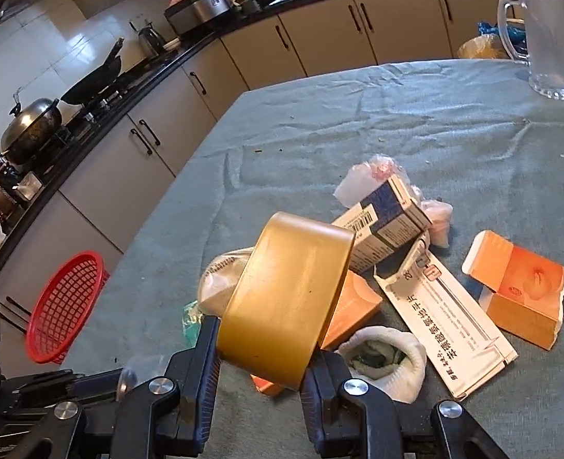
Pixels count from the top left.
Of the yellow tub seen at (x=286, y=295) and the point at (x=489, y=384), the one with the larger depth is the point at (x=489, y=384).
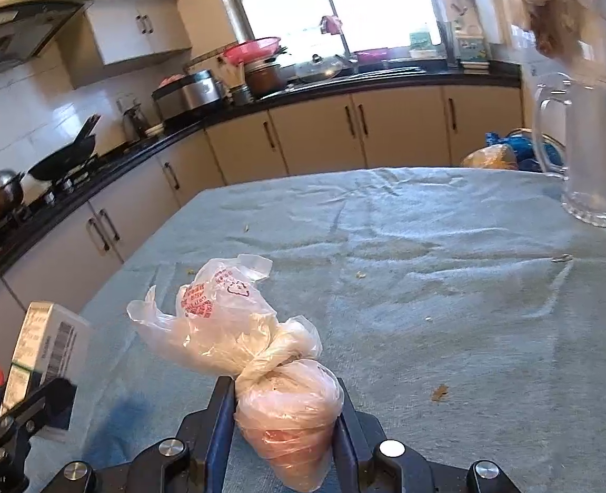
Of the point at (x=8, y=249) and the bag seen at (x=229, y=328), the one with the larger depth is the point at (x=8, y=249).
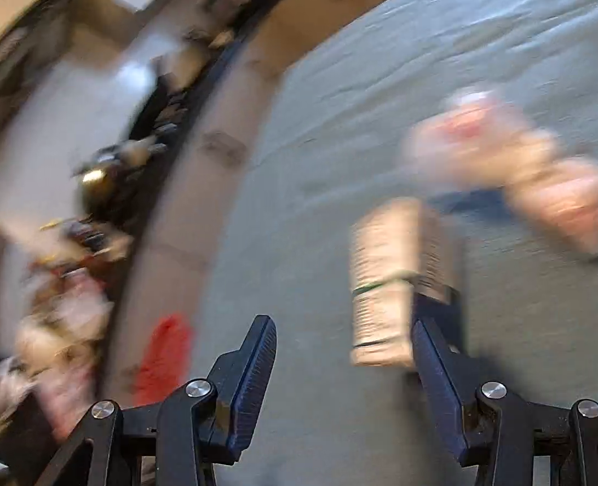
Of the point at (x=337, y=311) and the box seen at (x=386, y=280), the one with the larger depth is the point at (x=337, y=311).
